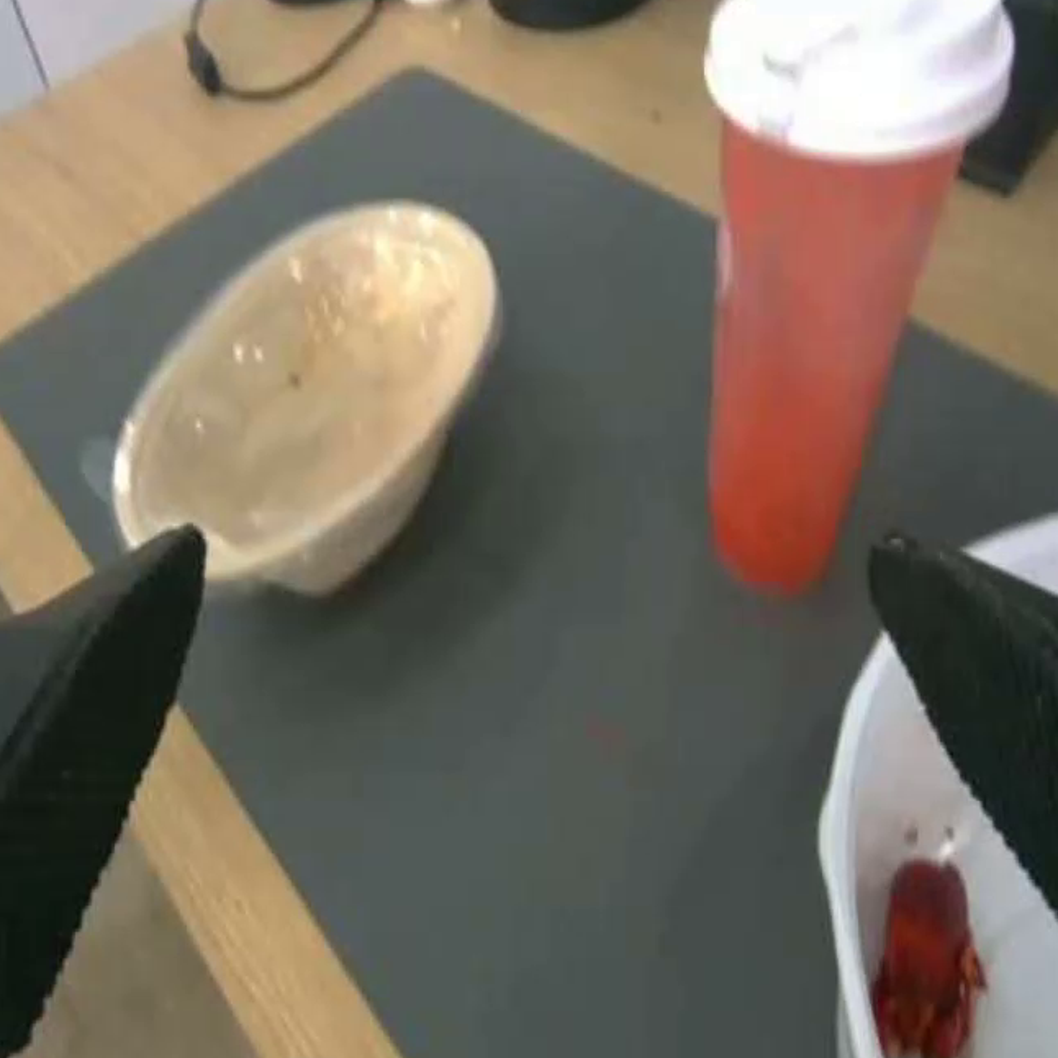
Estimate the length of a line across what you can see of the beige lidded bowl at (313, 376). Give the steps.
Physical size ≈ 20.5 cm
Endpoints: (215, 580), (399, 199)
Size in the image = √((399 − 215)² + (580 − 199)²) = 423 px
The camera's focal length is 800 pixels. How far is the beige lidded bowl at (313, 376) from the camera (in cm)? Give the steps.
Distance from the camera = focal length × physical size ÷ size in the image = 800 × 20.5 ÷ 423 = 38.8 cm
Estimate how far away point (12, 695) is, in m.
0.086
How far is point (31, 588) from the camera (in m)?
0.423
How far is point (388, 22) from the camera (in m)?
0.731
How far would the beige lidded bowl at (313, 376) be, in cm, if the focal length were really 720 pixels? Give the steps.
Distance from the camera = focal length × physical size ÷ size in the image = 720 × 20.5 ÷ 423 = 34.9 cm
